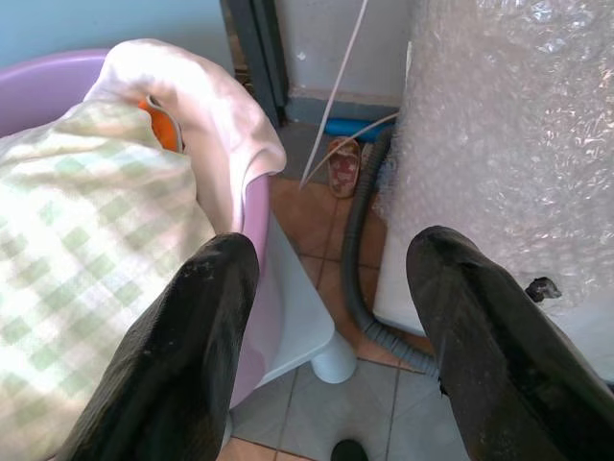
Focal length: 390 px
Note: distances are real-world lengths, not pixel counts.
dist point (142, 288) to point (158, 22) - 11.2 inches
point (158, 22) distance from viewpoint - 14.7 inches
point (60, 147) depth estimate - 10.1 inches
